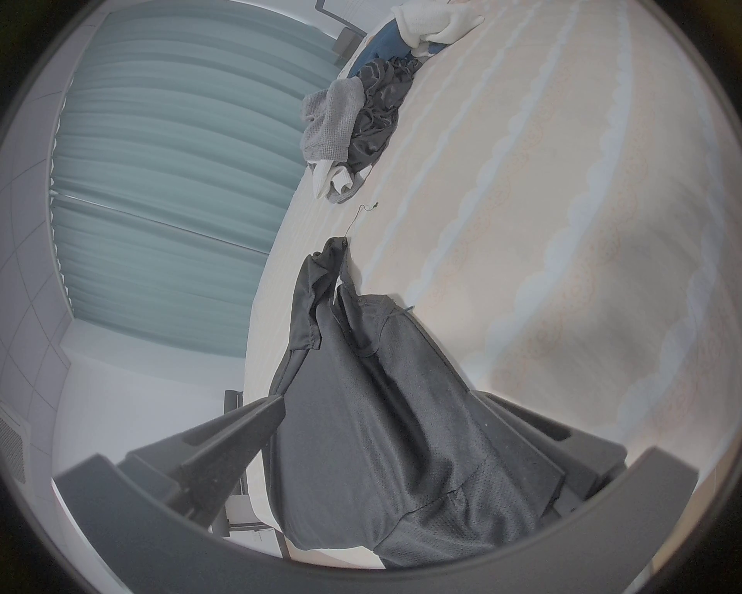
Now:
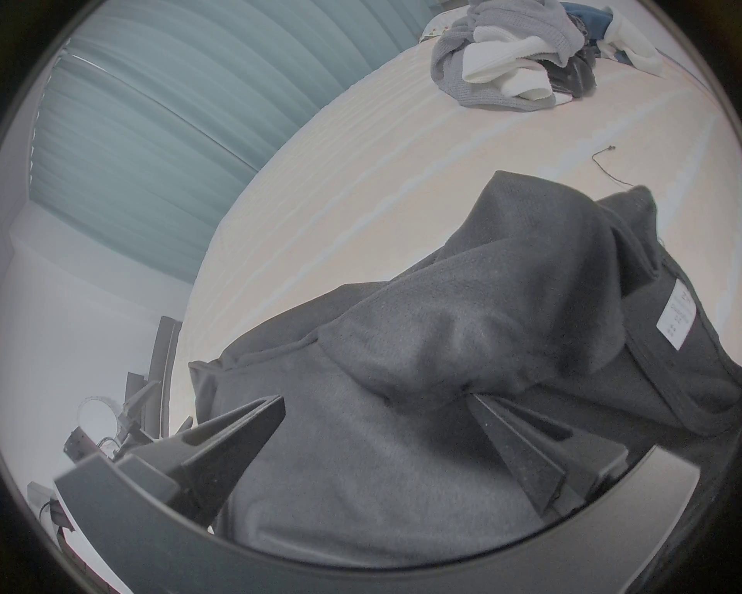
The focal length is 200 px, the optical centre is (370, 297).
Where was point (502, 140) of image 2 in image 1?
[339, 228]
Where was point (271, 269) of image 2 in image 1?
[281, 328]
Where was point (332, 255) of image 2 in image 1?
hidden
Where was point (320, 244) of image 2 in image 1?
hidden
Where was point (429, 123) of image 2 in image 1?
[323, 222]
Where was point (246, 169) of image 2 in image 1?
[259, 255]
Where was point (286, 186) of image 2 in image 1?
[281, 272]
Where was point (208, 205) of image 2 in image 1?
[238, 291]
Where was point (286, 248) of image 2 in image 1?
[284, 314]
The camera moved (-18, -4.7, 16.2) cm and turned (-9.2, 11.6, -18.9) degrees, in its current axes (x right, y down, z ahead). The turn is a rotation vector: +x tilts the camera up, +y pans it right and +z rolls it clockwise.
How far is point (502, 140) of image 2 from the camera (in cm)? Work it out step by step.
Match in image 1: (339, 228)
Lens distortion: too large to triangulate
Estimated depth ~ 12.7 cm
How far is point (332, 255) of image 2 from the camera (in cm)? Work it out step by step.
Match in image 1: hidden, so can't triangulate
Estimated depth ~ 19.5 cm
